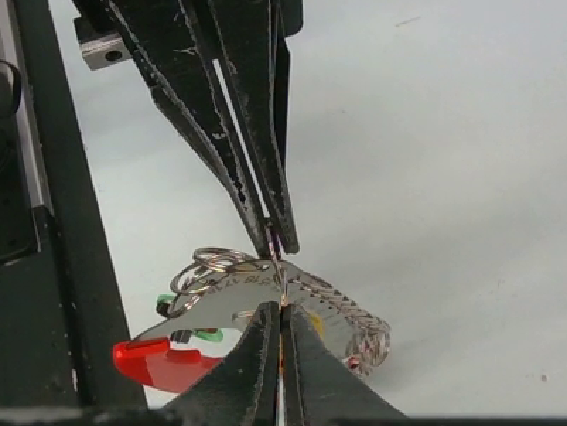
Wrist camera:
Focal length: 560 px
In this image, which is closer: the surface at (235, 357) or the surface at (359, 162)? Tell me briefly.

That would be the surface at (235, 357).

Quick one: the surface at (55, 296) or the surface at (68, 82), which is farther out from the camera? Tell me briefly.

Probably the surface at (68, 82).

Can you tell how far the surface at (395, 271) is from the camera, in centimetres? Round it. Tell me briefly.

The depth is 40 cm.

